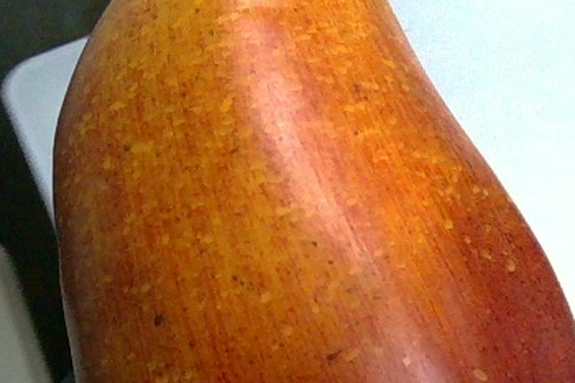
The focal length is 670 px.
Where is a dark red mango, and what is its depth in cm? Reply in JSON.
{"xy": [316, 283], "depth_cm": 6.3}
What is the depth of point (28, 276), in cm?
32.5
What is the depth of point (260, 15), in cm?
7.6
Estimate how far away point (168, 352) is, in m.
0.06
